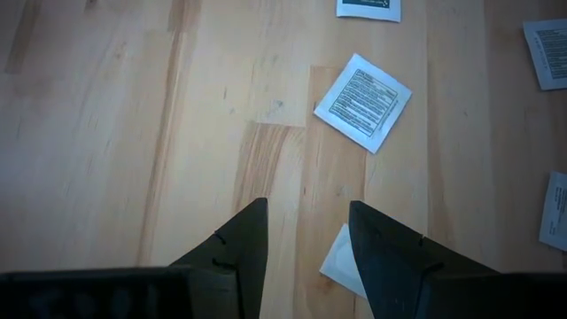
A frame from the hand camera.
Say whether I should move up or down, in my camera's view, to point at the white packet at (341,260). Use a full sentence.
To be aimed dead at the white packet at (341,260), I should move in my camera view down.
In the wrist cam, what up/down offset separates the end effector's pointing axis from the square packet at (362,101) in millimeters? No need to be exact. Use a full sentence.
In the tool frame, the up-or-down offset from the tool line to the square packet at (362,101) is 26 mm up.
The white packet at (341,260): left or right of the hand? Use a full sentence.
To bring the tool in line with the white packet at (341,260), nudge it right.
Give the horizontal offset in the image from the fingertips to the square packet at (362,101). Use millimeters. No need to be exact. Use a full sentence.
Seen from the wrist camera, the square packet at (362,101) is offset from the fingertips by 44 mm to the right.
